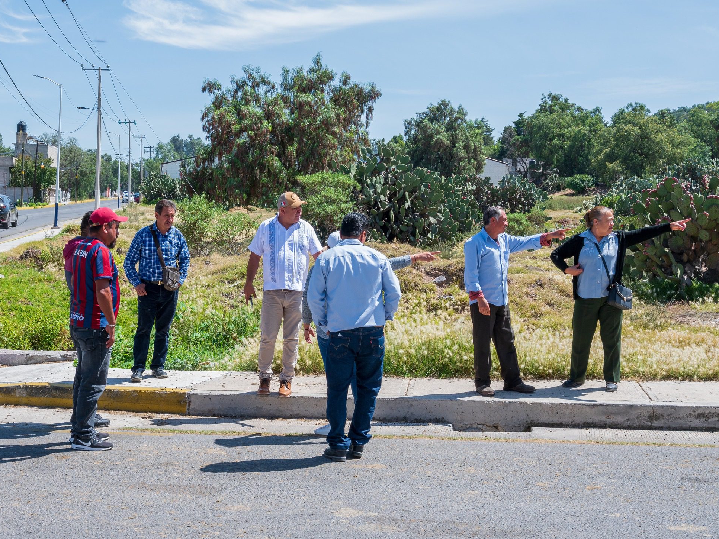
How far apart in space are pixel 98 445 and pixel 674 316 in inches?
341

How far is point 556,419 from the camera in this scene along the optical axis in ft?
20.8

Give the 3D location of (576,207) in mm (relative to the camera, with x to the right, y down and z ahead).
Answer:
(13673, -3876, 44581)

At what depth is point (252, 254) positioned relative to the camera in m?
6.75

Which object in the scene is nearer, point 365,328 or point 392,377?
point 365,328

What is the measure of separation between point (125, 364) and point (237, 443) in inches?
136

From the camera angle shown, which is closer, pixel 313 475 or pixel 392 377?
pixel 313 475

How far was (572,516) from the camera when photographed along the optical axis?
4046 mm

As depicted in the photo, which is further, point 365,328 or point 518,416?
point 518,416

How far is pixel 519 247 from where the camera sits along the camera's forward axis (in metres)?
6.95

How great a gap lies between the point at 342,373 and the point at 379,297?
0.62m

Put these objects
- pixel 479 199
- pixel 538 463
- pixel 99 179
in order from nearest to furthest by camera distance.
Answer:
pixel 538 463
pixel 479 199
pixel 99 179

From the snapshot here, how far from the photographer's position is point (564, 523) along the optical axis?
3949 mm

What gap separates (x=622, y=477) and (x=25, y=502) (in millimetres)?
3808

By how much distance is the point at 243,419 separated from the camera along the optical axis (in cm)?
669

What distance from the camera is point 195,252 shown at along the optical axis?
19563 mm

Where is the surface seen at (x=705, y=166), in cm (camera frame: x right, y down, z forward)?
(1735, -516, 3545)

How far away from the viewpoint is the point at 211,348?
9701 millimetres

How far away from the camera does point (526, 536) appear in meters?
3.77

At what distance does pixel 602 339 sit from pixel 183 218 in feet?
46.7

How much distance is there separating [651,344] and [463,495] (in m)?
5.11

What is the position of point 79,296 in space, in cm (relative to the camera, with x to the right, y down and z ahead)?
(-217, 21, 553)

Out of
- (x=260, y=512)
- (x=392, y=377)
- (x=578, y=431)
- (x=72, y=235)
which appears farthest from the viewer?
(x=72, y=235)
